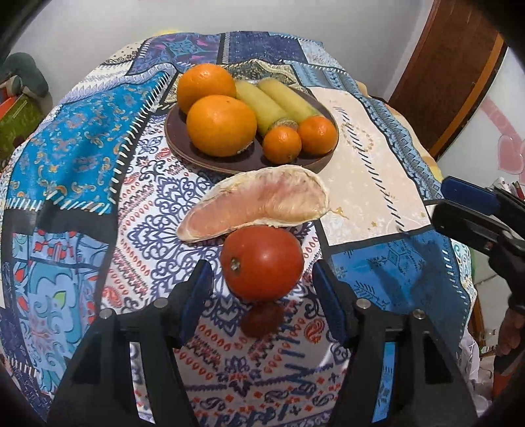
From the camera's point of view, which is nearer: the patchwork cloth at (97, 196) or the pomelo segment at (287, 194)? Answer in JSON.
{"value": "pomelo segment"}
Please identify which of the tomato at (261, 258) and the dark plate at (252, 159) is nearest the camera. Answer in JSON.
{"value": "tomato"}
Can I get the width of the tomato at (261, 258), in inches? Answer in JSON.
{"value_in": 1.9}
